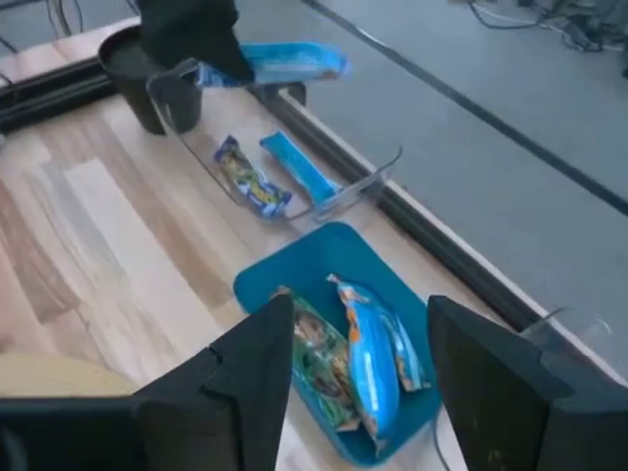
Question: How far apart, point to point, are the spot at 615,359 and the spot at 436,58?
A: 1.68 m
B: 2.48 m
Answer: A

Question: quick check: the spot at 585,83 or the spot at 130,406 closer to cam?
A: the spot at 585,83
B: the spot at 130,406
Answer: B

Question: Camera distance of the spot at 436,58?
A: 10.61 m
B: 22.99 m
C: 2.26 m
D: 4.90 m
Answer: C

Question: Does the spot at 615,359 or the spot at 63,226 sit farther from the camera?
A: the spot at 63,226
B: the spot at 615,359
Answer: B

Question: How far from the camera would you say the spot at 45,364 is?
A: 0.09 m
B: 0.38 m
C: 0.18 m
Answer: B

